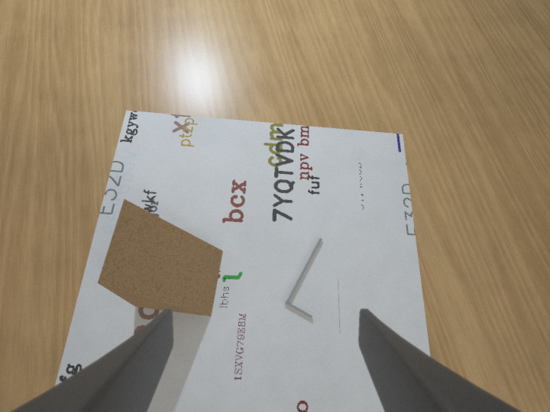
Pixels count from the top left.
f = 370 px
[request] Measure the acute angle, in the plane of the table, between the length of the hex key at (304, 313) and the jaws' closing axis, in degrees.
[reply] 61 deg.
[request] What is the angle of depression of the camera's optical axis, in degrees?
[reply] 65 deg.
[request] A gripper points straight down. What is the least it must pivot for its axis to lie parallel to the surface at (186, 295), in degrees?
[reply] 35 deg.
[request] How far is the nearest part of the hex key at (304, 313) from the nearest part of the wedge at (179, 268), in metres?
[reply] 0.066 m.
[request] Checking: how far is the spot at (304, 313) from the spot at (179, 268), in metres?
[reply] 0.122 m.
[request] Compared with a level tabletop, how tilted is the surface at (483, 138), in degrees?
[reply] 0 deg.
